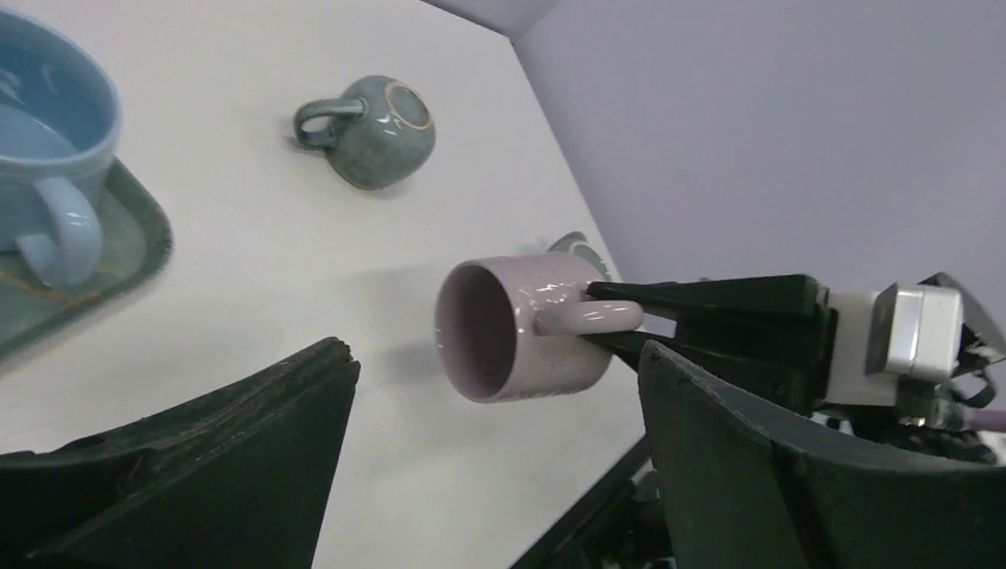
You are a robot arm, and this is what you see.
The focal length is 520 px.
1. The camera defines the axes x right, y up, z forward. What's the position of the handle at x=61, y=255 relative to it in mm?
[-222, 17, 252]
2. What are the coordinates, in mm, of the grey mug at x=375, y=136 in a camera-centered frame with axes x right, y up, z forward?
[-118, 134, 449]
